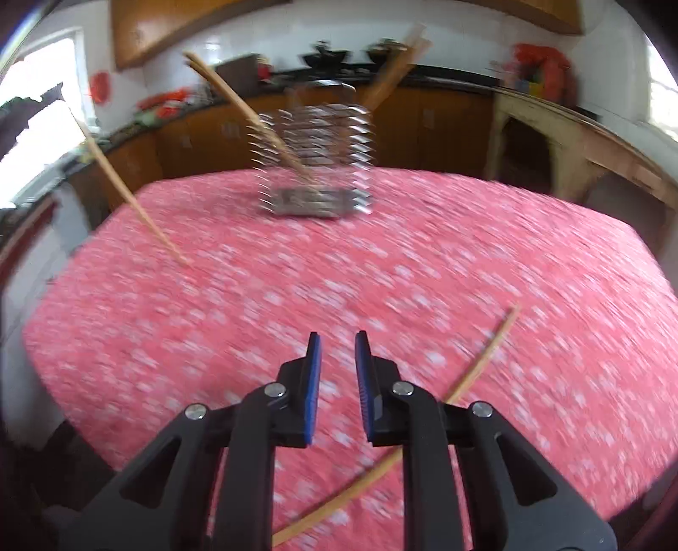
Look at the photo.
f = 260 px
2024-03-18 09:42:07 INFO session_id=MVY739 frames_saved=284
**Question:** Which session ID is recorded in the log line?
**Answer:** MVY739

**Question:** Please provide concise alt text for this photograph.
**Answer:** A robotic gripper faces a table with a pink patterned cloth, wooden sticks and a metal holder in a kitchen.

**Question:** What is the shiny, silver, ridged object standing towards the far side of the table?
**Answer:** It is a metal holder with wooden sticks standing in it.

**Question:** How far into the scene is the loose chopstick at pixel x=481, y=367, counting from the camera, in metres?
**Answer:** 0.162 m

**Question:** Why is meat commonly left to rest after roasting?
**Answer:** Resting allows the juices to redistribute, so that less liquid is lost when the meat is carved.

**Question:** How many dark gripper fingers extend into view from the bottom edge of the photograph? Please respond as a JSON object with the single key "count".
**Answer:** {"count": 2}

**Question:** From where the camera sits, does the surface at x=191, y=181 lie nearer than the holder at pixel x=314, y=153? Yes or no?
**Answer:** no

